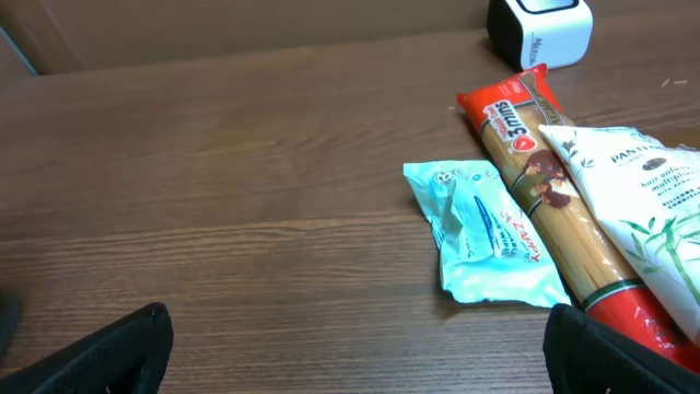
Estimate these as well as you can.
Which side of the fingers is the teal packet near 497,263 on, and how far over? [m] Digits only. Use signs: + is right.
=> +0.097
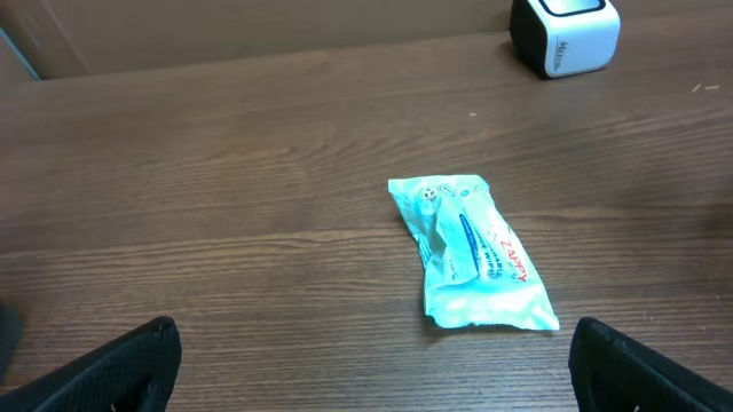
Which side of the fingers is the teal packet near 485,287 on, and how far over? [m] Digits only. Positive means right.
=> +0.074
